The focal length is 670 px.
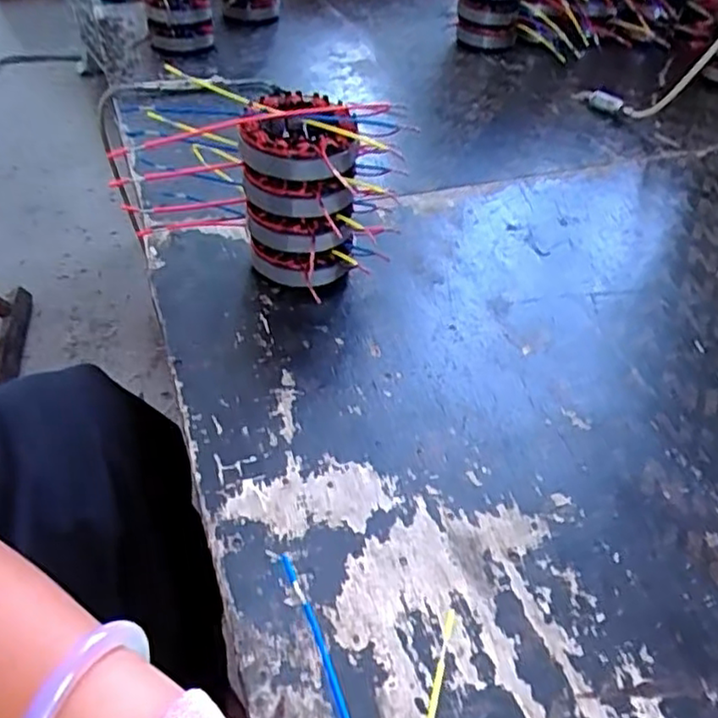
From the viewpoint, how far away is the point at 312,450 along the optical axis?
440mm

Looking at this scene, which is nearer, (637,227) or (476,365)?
(476,365)

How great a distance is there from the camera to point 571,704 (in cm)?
33.8

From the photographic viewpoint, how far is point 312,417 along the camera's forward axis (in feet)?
1.519

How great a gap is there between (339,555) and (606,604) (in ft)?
0.505

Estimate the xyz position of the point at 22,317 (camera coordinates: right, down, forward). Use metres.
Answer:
(-0.680, -0.085, 1.351)

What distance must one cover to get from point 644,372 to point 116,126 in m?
0.663

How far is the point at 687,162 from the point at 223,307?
21.20 inches

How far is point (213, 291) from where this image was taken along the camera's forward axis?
1.851 ft

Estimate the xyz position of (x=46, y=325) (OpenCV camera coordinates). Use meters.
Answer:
(-0.643, -0.069, 1.378)

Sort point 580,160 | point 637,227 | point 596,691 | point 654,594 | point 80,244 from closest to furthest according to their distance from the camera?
point 596,691
point 654,594
point 637,227
point 580,160
point 80,244

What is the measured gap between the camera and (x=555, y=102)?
2.834ft

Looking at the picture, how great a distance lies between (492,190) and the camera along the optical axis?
0.681 metres

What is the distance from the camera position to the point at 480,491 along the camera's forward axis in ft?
1.411

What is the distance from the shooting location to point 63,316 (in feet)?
4.502

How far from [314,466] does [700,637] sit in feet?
0.789

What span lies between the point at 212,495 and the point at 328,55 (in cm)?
74.5

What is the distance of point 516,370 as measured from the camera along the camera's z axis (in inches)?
19.82

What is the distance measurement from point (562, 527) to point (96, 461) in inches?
11.98

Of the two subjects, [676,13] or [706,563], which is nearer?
[706,563]

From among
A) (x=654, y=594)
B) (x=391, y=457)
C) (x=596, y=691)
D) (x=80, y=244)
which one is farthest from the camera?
(x=80, y=244)

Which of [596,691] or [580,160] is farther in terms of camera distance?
[580,160]

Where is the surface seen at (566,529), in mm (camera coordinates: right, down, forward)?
(128, 105, 412)
